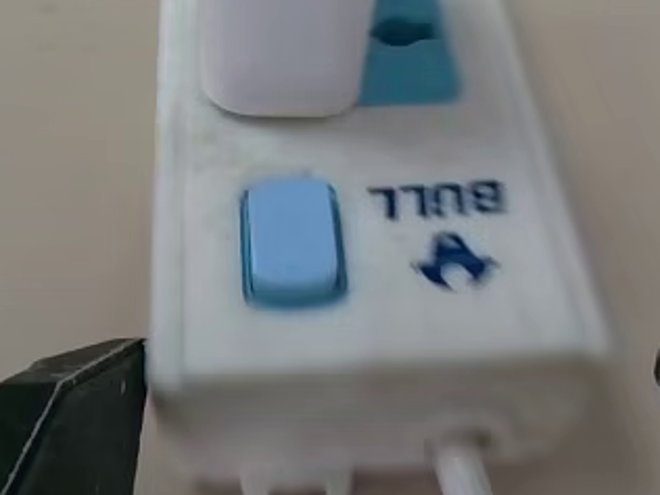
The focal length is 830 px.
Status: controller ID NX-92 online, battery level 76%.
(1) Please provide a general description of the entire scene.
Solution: A white power strip bearing an upside-down BULL logo rests on a plain beige surface, with a pale blue switch and a white plug or adapter inserted beside a blue socket area. A white cord leaves the near end of the strip. A dark gripper part is visible at the lower left.
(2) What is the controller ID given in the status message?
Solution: The controller ID is NX-92.
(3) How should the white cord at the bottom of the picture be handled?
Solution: Gently, without pulling or sharply bending it.
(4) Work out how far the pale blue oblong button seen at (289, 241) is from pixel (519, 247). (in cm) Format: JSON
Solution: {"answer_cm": 3.0}
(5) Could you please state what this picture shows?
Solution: The picture shows a close view of a white BULL power strip with a blue switch and a white plug or adapter inserted.
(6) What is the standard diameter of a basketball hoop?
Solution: 18 inches, or about 46 centimetres.
